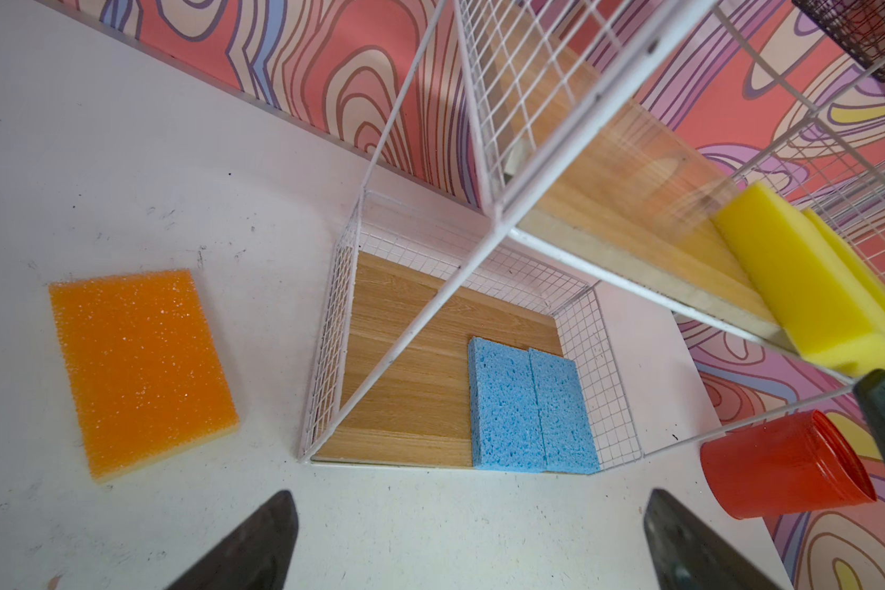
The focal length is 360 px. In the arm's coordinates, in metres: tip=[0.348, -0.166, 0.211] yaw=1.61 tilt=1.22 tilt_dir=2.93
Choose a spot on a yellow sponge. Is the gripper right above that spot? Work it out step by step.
Yellow sponge: at (852, 328)
Going straight down, the gripper lands at: (290, 576)
Gap right in the image ≈ 0.137 m
Gap up in the image ≈ 0.063 m
Image right, in the arm's axes = (cos(yaw), sin(yaw)) = (cos(1.61), sin(1.61)) = (-0.039, 0.999)
Image up, in the arm's axes = (-sin(yaw), cos(yaw)) = (-0.999, -0.039)
Move = gap right · image right + gap up · image up = 0.137 · (-0.039, 0.999) + 0.063 · (-0.999, -0.039) = (-0.068, 0.134) m
Target = tip + move = (0.348, -0.166) + (-0.068, 0.134) = (0.280, -0.032) m
Length of the move = √((-0.068)² + 0.134²) = 0.150 m
Lined up (within 0.02 m)? 0.150 ≥ 0.02, so no
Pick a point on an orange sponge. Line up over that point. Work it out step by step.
Orange sponge: at (151, 394)
Going straight down, the gripper lands at: (290, 576)
Gap right in the image ≈ -0.106 m
Gap up in the image ≈ 0.079 m
Image right, in the arm's axes = (cos(yaw), sin(yaw)) = (cos(1.61), sin(1.61)) = (-0.039, 0.999)
Image up, in the arm's axes = (-sin(yaw), cos(yaw)) = (-0.999, -0.039)
Move = gap right · image right + gap up · image up = -0.106 · (-0.039, 0.999) + 0.079 · (-0.999, -0.039) = (-0.075, -0.109) m
Target = tip + move = (0.348, -0.166) + (-0.075, -0.109) = (0.273, -0.275) m
Length of the move = √((-0.075)² + (-0.109)²) = 0.132 m
Already lined up (within 0.02 m)? 0.132 ≥ 0.02, so no
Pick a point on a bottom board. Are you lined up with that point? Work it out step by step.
Bottom board: at (408, 423)
Going straight down, the gripper lands at: (290, 576)
Gap right in the image ≈ 0.063 m
Gap up in the image ≈ 0.100 m
Image right, in the arm's axes = (cos(yaw), sin(yaw)) = (cos(1.61), sin(1.61)) = (-0.039, 0.999)
Image up, in the arm's axes = (-sin(yaw), cos(yaw)) = (-0.999, -0.039)
Move = gap right · image right + gap up · image up = 0.063 · (-0.039, 0.999) + 0.100 · (-0.999, -0.039) = (-0.102, 0.059) m
Target = tip + move = (0.348, -0.166) + (-0.102, 0.059) = (0.246, -0.107) m
Length of the move = √((-0.102)² + 0.059²) = 0.118 m
Lined up (within 0.02 m)? 0.118 ≥ 0.02, so no
